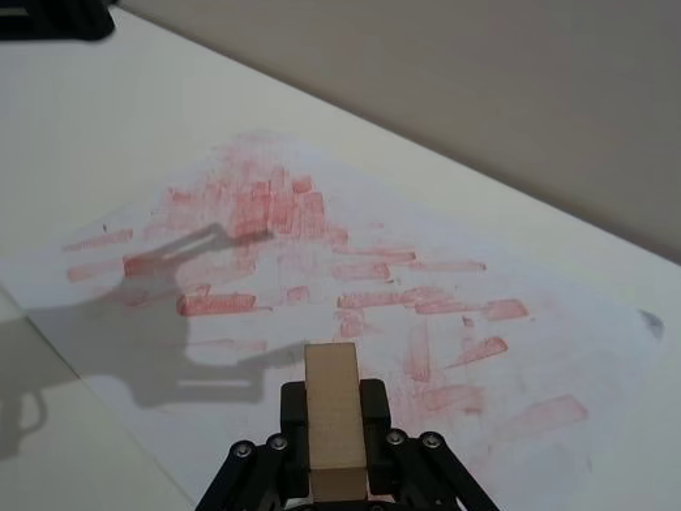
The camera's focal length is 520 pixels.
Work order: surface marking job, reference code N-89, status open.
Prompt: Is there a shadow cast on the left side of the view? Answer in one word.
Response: Yes

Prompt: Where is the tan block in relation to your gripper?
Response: Between the gripper's fingers

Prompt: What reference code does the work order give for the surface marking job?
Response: The reference code is N-89.

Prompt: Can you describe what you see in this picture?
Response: A black gripper holds a tan block over a white sheet covered in red smudges and streaks, with a shadow falling across it.

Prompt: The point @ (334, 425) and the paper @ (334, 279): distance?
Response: about 13.0 centimeters

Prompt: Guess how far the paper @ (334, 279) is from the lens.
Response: about 27.7 centimeters

